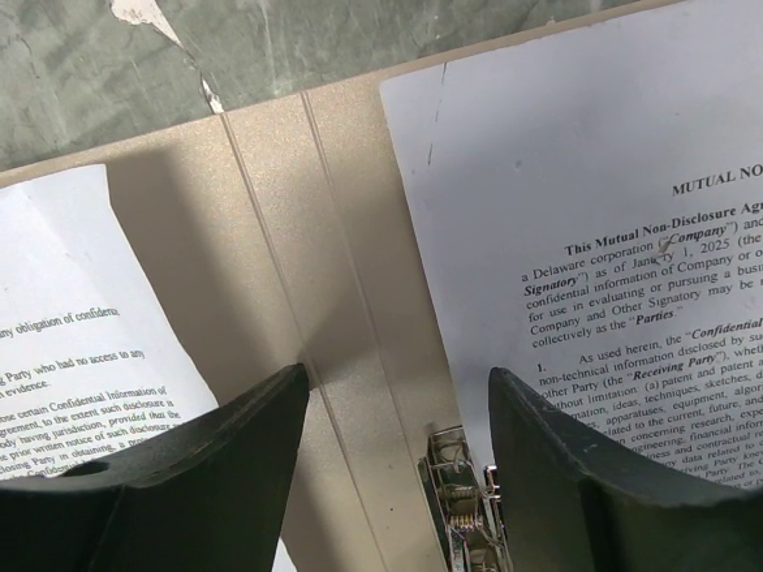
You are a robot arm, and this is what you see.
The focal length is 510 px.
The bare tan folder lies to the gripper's left.
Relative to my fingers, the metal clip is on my right.
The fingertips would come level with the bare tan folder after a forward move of 22 millimeters.
